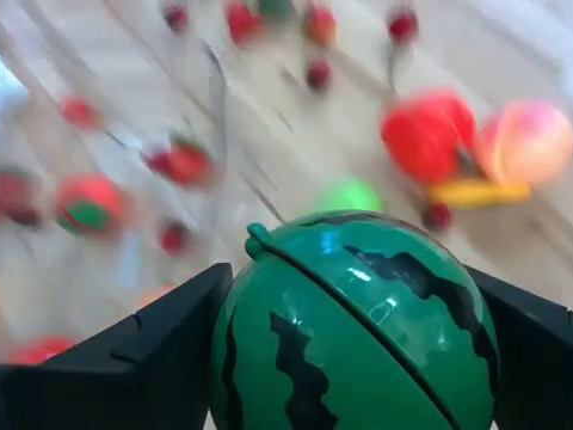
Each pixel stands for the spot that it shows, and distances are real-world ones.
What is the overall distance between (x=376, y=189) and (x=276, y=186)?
3.03 inches

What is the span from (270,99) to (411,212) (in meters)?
0.149

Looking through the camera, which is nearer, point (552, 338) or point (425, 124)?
point (552, 338)

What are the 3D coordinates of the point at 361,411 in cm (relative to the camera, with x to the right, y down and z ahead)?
(1.3, 3.3, 6.4)

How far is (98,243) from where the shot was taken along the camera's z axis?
1.078ft

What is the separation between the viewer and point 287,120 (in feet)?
1.041

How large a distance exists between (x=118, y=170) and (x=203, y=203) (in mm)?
88

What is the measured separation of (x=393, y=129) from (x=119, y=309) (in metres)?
0.244

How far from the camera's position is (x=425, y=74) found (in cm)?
29.9

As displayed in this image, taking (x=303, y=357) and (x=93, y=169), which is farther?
(x=93, y=169)

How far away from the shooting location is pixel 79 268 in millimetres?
326

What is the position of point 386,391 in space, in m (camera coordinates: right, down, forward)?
(0.017, 0.030, 0.065)

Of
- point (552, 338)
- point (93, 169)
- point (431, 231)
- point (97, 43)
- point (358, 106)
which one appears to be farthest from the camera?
point (97, 43)

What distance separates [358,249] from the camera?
0.074 m

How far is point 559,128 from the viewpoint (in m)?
0.226

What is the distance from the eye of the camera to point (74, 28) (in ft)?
1.327

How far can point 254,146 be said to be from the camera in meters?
0.318
